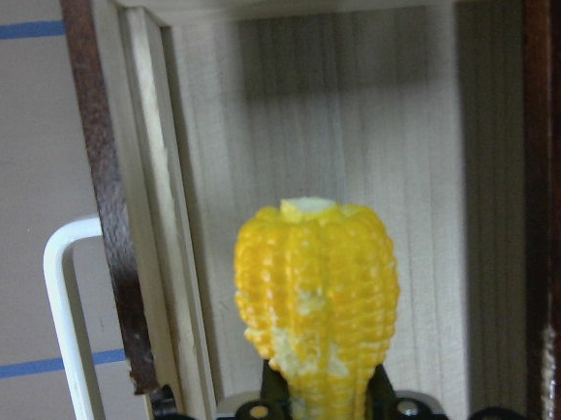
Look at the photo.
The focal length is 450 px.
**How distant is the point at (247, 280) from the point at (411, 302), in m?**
Best guess: 0.146 m.

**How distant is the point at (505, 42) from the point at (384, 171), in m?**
Best guess: 0.086 m.

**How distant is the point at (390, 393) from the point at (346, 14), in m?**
Best guess: 0.171 m.

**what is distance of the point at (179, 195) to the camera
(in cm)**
Somewhere near 19.8 cm.

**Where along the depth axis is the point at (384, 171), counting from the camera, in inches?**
I'd say 9.1 in.

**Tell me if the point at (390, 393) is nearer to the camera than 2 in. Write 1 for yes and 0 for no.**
0

